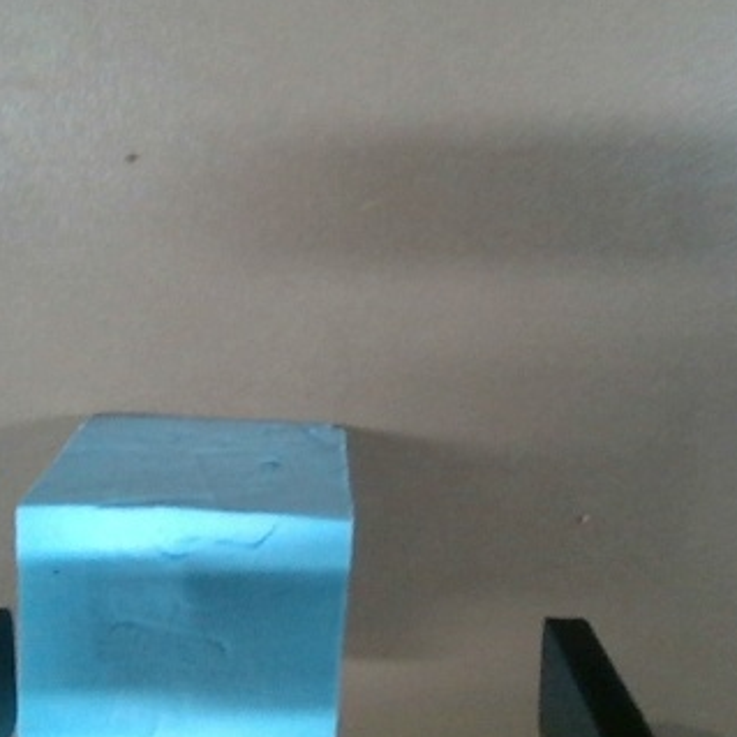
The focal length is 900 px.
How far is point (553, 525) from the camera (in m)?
0.228
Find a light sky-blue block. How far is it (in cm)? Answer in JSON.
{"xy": [185, 611], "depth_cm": 16.5}
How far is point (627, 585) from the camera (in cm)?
23.2
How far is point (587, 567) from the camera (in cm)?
23.1
